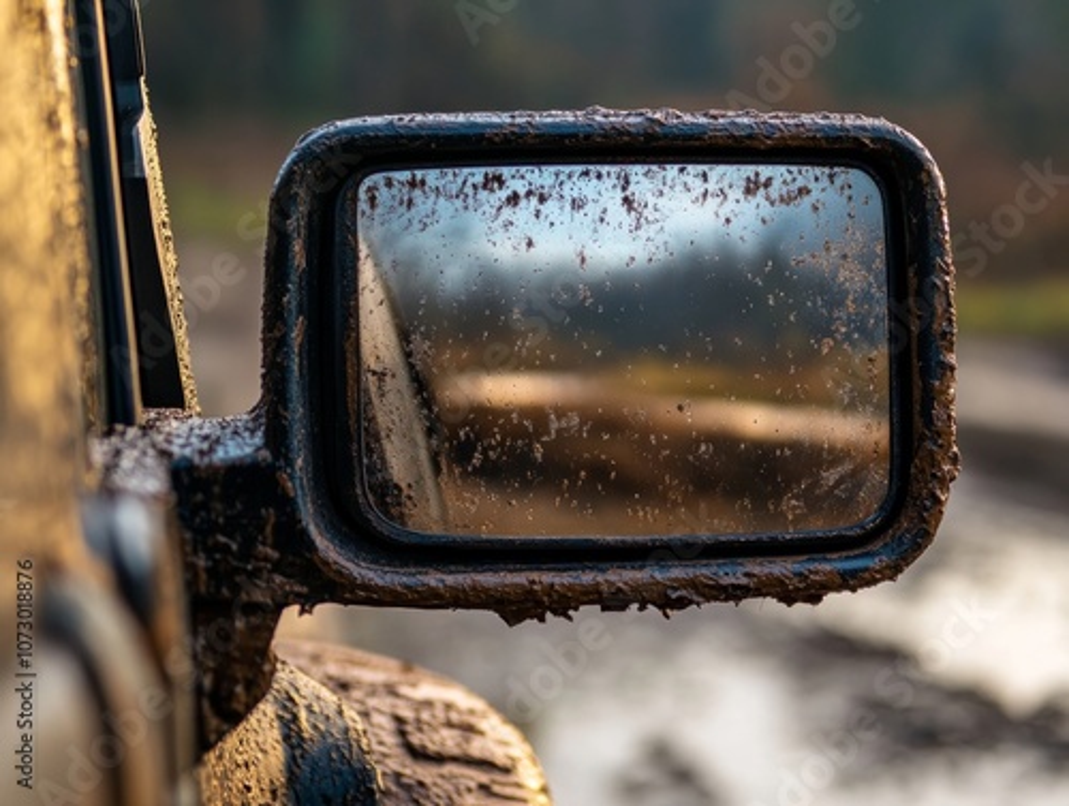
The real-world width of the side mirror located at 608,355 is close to 23 centimetres.
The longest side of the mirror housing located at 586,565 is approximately 23 centimetres.
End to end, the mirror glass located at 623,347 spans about 18 centimetres.
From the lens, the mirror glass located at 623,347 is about 86 centimetres away.
